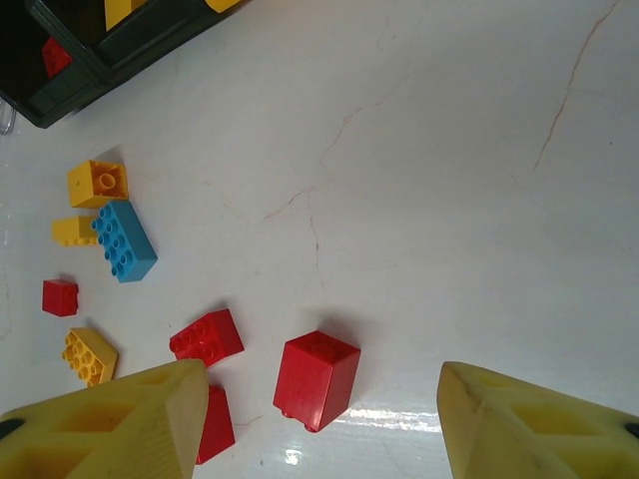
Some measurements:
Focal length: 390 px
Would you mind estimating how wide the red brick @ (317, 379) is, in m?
0.043 m

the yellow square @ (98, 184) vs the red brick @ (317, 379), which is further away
the yellow square

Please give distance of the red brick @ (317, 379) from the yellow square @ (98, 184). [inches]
9.9 in

